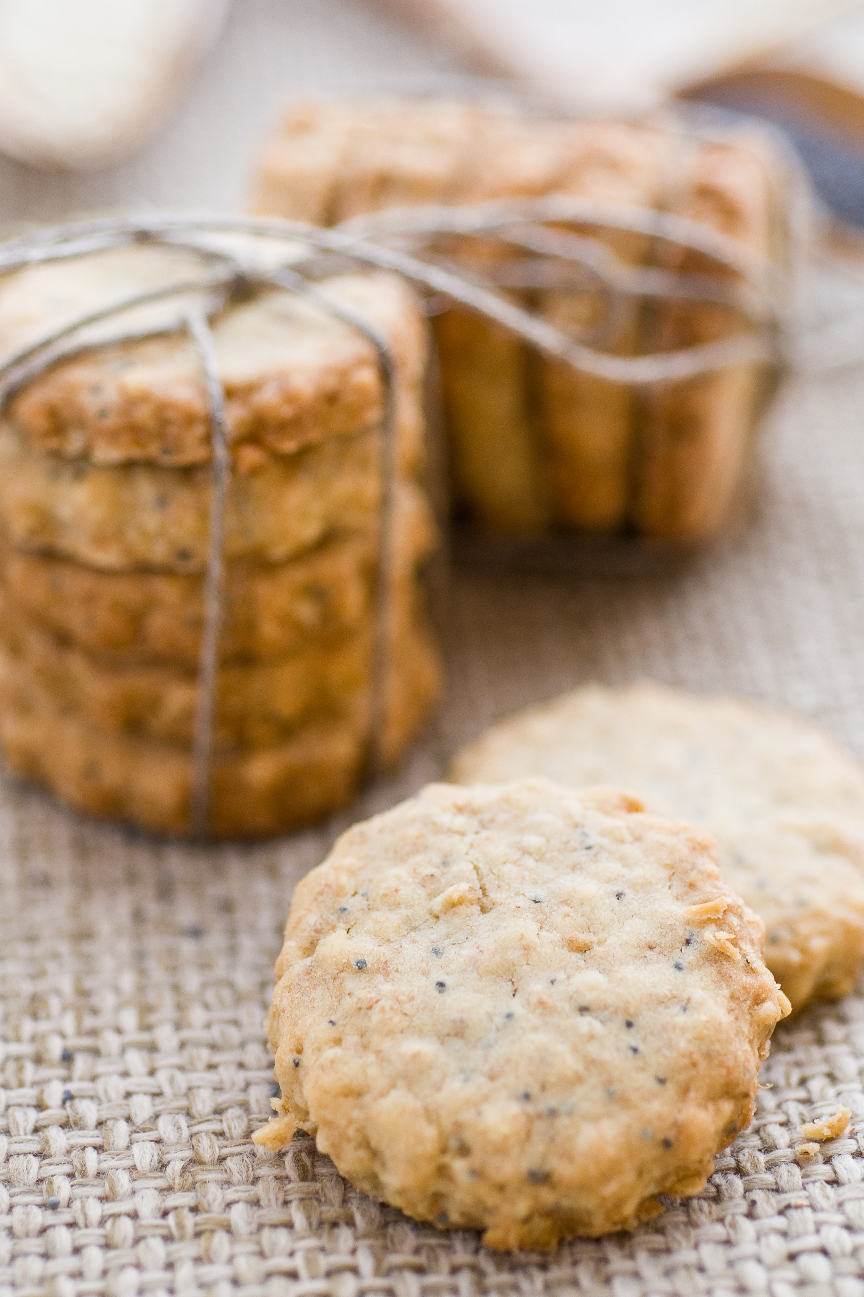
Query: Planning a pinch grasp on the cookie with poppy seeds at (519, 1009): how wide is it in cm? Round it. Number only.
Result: 6
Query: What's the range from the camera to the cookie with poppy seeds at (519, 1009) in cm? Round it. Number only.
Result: 21
